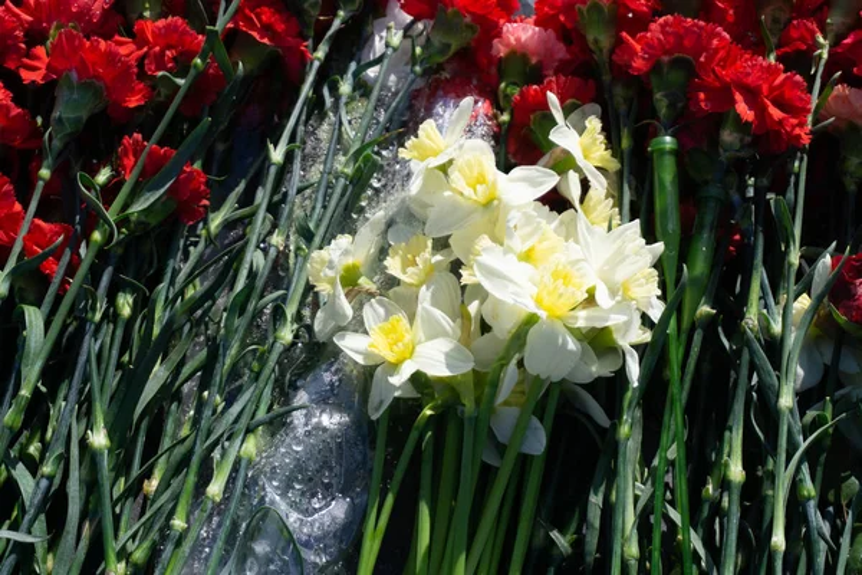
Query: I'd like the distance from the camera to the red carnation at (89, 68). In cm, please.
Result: 83.8
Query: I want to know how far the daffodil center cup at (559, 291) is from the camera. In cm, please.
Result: 76.1
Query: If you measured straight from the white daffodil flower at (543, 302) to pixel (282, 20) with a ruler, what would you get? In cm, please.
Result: 26.6
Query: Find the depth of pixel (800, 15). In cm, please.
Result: 88.2
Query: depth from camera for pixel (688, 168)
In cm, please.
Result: 84.4
